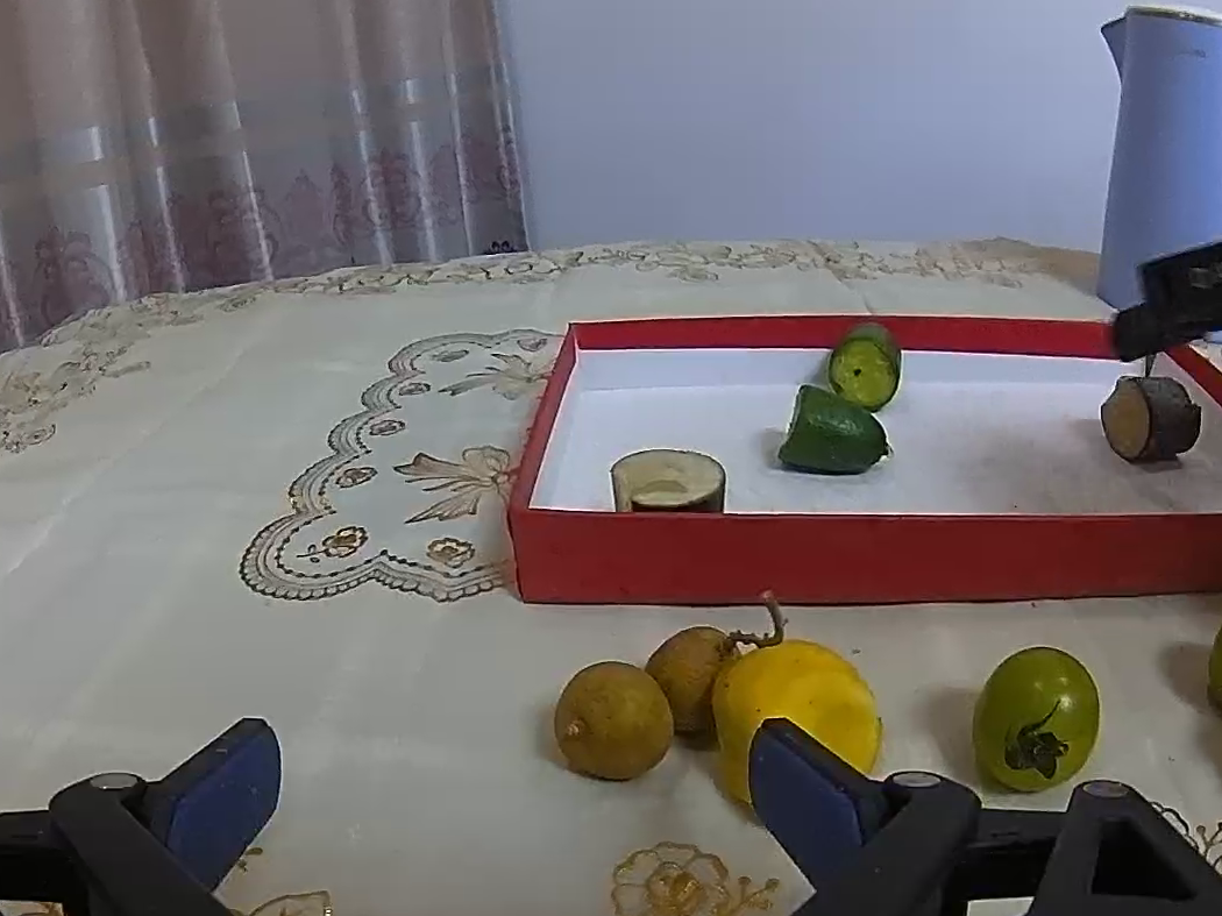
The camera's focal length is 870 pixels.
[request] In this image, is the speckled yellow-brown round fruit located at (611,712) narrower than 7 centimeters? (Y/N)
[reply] Y.
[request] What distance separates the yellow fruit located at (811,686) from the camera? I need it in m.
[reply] The range from the camera to the yellow fruit located at (811,686) is 0.19 meters.
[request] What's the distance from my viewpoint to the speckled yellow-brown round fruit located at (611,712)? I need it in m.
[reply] The speckled yellow-brown round fruit located at (611,712) sits 0.20 meters from the camera.
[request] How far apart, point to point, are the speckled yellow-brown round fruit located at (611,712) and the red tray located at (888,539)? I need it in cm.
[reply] The red tray located at (888,539) lies at a distance from the speckled yellow-brown round fruit located at (611,712) of about 11 centimeters.
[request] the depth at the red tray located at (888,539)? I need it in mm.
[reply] The range from the camera to the red tray located at (888,539) is 240 millimeters.
